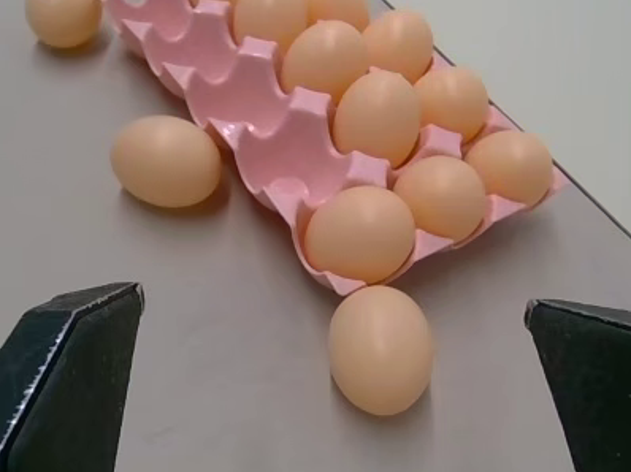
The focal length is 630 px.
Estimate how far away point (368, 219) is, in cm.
23.6
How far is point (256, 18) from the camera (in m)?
0.32
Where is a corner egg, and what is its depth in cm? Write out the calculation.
Position in the image: (381, 349)
Edges: (381, 285), (381, 415)
Size in pixels = 415 - 285 = 130 px
Actual size ≈ 4.7 cm
Distance = focal length × actual size / size in pixels = 630 × 4.7 / 130 = 22.8 cm
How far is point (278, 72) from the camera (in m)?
0.31
